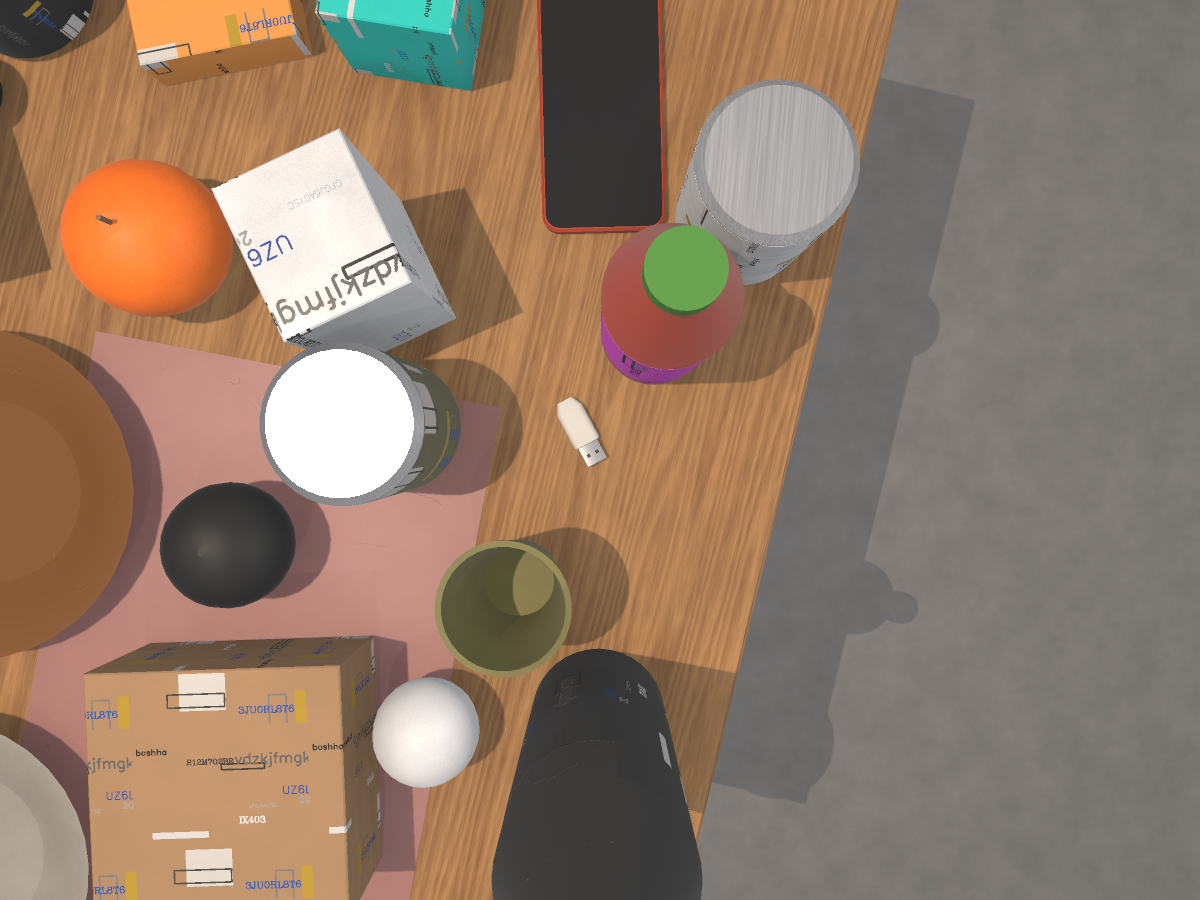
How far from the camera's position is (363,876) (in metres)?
0.461

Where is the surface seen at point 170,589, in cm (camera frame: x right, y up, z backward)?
(-24.6, -8.0, -49.7)

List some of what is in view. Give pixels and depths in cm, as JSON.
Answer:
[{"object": "cup", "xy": [503, 608], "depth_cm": 49.4}, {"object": "box", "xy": [234, 770], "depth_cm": 43.2}]

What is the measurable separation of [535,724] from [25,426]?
1.107 ft

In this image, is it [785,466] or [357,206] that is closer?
[357,206]

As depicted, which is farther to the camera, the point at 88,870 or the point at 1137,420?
the point at 1137,420

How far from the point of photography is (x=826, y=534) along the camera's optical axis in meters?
1.398

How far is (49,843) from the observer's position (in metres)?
0.493

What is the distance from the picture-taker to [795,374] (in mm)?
495

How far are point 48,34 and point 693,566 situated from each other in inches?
18.08

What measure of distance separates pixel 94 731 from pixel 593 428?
296 millimetres

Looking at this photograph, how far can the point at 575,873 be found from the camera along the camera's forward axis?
0.904 feet

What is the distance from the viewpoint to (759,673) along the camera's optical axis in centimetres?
140.1

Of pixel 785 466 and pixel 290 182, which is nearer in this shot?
pixel 290 182

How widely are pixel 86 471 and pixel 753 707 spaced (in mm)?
1133

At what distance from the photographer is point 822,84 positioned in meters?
0.493

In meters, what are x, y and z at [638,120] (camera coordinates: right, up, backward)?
(0.021, 0.184, -0.485)

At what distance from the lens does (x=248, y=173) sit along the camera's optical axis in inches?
14.81
